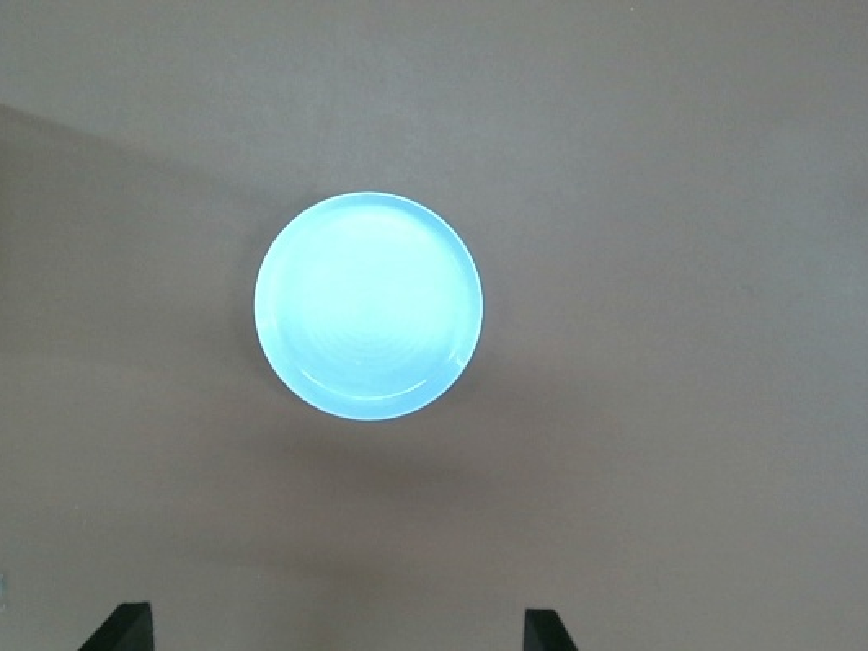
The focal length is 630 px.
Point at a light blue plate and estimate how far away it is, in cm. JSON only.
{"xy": [369, 297], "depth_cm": 52.4}
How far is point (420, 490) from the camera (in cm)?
56.9
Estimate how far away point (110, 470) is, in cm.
56.4
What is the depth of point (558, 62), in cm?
48.0
